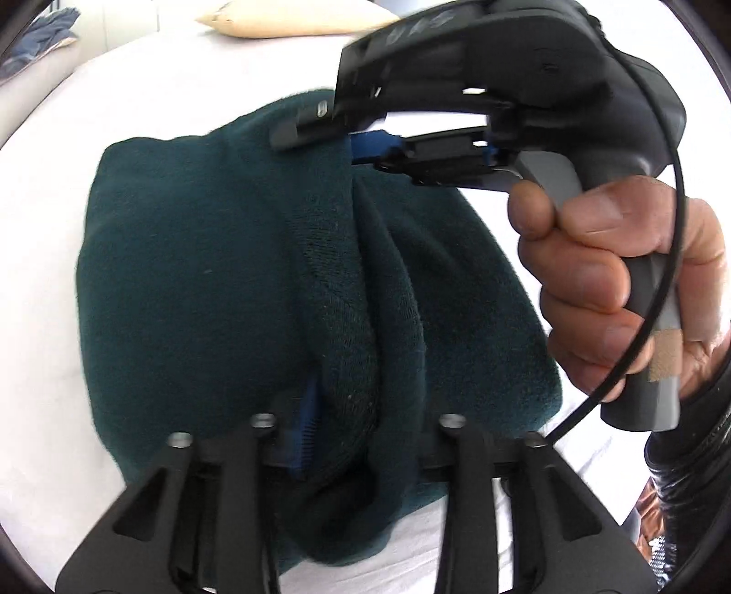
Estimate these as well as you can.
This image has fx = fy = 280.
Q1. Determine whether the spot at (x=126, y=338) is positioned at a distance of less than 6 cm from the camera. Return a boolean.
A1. False

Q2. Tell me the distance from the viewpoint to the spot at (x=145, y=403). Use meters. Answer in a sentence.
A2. The depth of the spot at (x=145, y=403) is 0.098 m.

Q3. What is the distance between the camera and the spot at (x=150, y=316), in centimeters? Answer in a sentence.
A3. The distance from the camera to the spot at (x=150, y=316) is 11.0 cm.

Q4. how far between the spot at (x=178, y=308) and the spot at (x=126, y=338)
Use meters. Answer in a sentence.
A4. A string stretched from the spot at (x=178, y=308) to the spot at (x=126, y=338) would measure 0.035 m.

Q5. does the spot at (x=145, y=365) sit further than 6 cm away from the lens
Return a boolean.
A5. True

